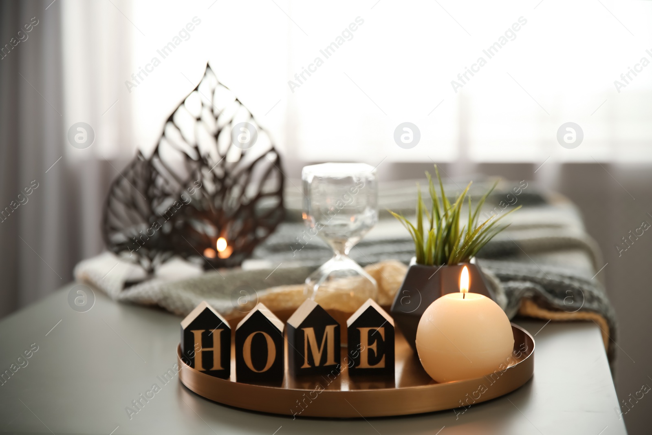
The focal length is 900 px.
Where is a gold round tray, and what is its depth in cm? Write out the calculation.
Location: (367, 389)
Edge pixels: (190, 389), (531, 376)
Size in the image = √((531 - 190)² + (389 - 376)²) = 341 px
Actual size ≈ 27.8 cm
Distance = focal length · actual size / size in the image = 900 · 27.8 / 341 = 73.4 cm
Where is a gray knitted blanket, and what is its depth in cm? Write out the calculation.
Location: (509, 263)
Edge pixels: (75, 270), (599, 259)
Size in the image = √((599 - 75)² + (270 - 259)²) = 524 px
Actual size ≈ 69.7 cm
Distance = focal length · actual size / size in the image = 900 · 69.7 / 524 = 119.7 cm
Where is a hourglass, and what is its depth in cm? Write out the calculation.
Location: (342, 231)
Edge pixels: (339, 163), (342, 342)
Size in the image = √((342 - 339)² + (342 - 163)²) = 179 px
Actual size ≈ 17.4 cm
Distance = focal length · actual size / size in the image = 900 · 17.4 / 179 = 87.5 cm
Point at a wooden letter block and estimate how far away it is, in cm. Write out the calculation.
Location: (259, 347)
Edge pixels: (259, 383), (260, 303)
Size in the image = √((260 - 259)² + (383 - 303)²) = 80 px
Actual size ≈ 6.7 cm
Distance = focal length · actual size / size in the image = 900 · 6.7 / 80 = 75.4 cm
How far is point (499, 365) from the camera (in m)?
0.754
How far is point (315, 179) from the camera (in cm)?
87.2
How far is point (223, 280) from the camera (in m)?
1.092
